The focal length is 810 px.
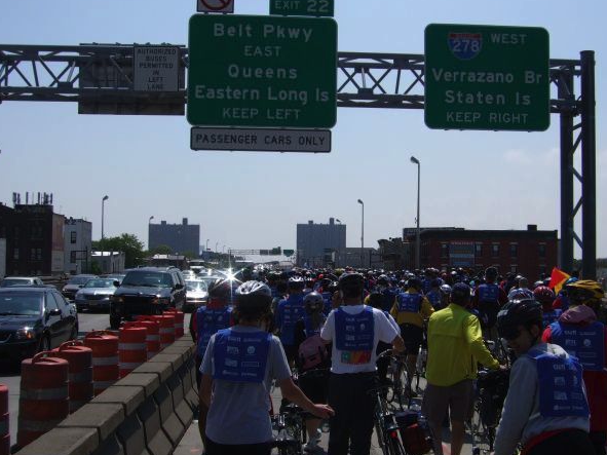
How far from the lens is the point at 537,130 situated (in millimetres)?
16703

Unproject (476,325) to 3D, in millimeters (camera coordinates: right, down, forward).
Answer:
(1679, 949, 7768)

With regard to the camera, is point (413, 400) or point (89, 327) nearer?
point (413, 400)

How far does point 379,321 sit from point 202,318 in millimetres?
2321

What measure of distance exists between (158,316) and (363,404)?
885cm

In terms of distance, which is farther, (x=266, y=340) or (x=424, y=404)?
(x=424, y=404)

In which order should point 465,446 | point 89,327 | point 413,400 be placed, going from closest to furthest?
point 465,446
point 413,400
point 89,327

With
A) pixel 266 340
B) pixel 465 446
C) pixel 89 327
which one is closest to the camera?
pixel 266 340

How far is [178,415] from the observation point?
10489 mm

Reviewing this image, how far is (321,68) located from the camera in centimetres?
1693

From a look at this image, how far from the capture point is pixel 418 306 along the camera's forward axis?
41.2 ft

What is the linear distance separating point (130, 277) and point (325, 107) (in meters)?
14.5

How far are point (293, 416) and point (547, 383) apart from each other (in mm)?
3356

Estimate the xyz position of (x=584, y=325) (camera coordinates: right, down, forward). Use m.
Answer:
(2.11, 0.73, 5.94)

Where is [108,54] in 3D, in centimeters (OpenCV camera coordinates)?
(-427, -378, 1799)

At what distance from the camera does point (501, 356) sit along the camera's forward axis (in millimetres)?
13234

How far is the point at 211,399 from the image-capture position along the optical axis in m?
5.02

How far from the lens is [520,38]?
16649mm

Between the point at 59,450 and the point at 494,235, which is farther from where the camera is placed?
the point at 494,235

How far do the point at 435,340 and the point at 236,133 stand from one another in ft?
31.5

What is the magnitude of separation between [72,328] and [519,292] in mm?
13680

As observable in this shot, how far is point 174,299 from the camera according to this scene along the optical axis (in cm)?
2864

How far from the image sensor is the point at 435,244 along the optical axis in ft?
233
